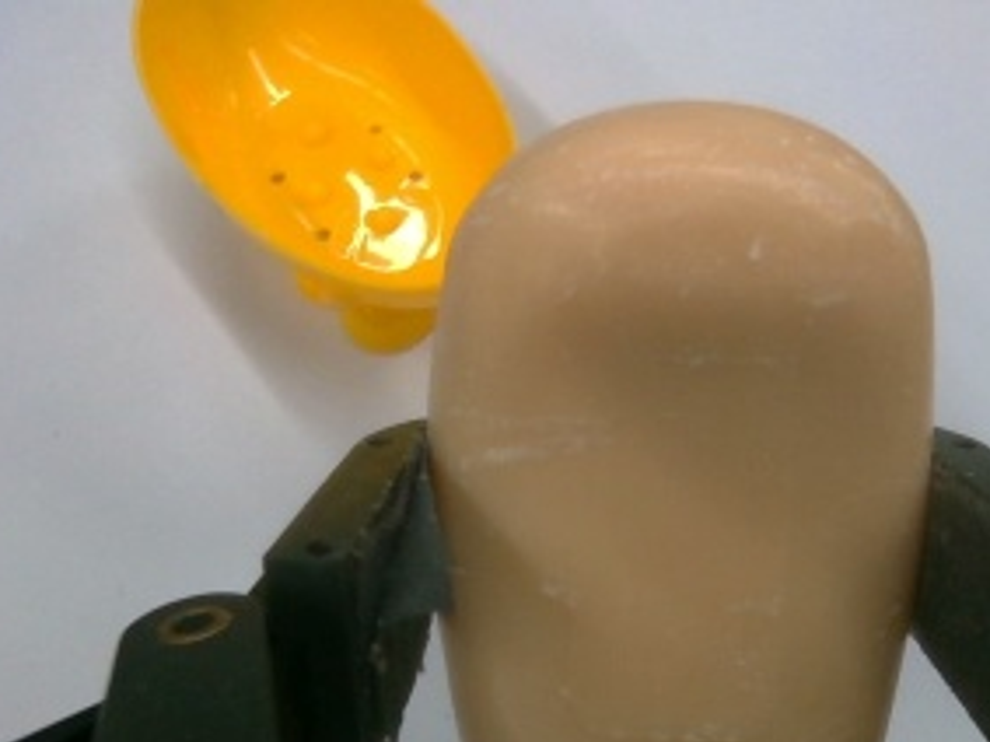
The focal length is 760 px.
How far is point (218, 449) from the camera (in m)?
0.210
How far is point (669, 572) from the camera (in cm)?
7.9
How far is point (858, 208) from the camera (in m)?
0.074
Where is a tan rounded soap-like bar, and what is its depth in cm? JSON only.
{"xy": [680, 365], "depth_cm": 7.4}
